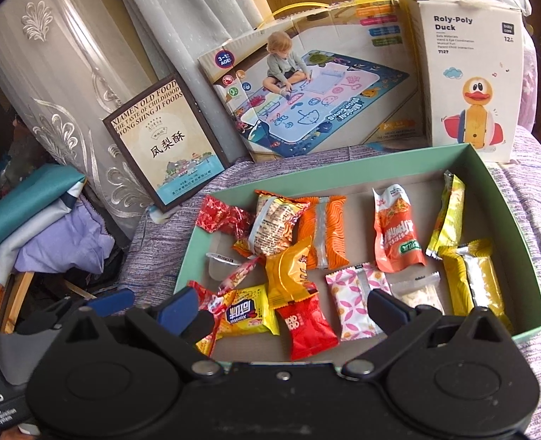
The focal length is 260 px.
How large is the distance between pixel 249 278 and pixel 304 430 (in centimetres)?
29.2

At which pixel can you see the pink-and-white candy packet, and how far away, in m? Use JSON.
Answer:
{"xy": [240, 275], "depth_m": 0.286}

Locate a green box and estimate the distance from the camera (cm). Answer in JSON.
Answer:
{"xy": [498, 191], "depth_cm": 19.8}

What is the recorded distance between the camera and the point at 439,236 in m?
0.24

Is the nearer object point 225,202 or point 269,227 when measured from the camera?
point 269,227

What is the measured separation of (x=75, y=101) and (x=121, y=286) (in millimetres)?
357

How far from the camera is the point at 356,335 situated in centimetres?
22.0

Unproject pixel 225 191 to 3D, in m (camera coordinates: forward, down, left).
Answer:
(0.377, -0.042, 0.066)

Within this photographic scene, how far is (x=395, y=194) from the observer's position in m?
0.30

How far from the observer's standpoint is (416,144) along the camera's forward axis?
1.193ft

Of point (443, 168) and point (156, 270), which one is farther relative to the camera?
point (156, 270)

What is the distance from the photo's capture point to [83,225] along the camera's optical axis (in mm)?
353

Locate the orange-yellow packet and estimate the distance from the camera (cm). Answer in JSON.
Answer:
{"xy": [288, 273], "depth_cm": 25.6}

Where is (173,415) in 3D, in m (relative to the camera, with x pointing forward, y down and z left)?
(0.039, 0.038, 0.020)

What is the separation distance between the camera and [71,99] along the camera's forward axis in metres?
0.35

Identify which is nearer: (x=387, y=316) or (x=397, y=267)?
(x=387, y=316)

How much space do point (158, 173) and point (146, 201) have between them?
12.5 centimetres

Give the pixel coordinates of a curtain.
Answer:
(59, 99)

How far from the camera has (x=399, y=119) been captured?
361 mm

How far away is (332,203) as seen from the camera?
0.32 meters

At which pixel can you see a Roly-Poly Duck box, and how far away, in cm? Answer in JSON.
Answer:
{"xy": [471, 74], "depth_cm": 20.7}

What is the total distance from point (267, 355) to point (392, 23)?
0.44m
